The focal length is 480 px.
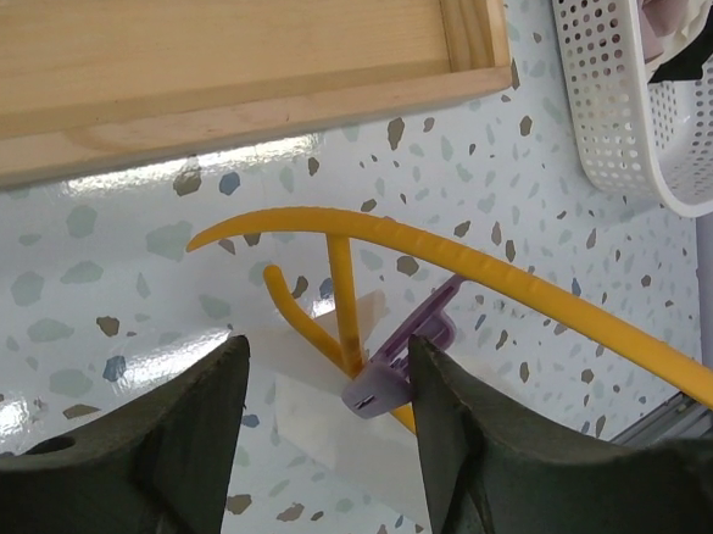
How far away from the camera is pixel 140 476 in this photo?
71mm

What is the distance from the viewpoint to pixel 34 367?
262 millimetres

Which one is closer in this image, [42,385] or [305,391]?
[42,385]

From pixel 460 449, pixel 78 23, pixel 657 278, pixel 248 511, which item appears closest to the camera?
pixel 460 449

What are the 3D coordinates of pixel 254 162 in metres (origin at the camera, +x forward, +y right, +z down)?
(0.311, -0.067, -0.068)

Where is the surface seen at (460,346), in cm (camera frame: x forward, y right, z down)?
(41.4, 9.0, 6.9)

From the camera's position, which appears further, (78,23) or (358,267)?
(358,267)

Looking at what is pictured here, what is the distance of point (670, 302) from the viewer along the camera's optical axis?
573 millimetres

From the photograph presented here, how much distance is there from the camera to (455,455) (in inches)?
3.50

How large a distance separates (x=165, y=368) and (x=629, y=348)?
269 mm

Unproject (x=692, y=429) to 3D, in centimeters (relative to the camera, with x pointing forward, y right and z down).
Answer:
(62.1, 44.3, 21.4)

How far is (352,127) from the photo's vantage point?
1.125ft

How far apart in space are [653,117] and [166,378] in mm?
542

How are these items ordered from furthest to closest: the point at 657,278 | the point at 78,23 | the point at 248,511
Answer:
1. the point at 657,278
2. the point at 248,511
3. the point at 78,23

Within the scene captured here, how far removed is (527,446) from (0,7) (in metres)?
0.307

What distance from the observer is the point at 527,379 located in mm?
460

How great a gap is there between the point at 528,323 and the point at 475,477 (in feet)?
1.326

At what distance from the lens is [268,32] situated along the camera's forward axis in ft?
0.990

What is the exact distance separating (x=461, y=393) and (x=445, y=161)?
315 millimetres

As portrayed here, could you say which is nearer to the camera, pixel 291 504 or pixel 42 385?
pixel 42 385

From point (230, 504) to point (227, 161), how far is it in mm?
232

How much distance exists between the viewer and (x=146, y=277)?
0.286 metres

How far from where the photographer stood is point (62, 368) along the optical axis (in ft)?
0.883
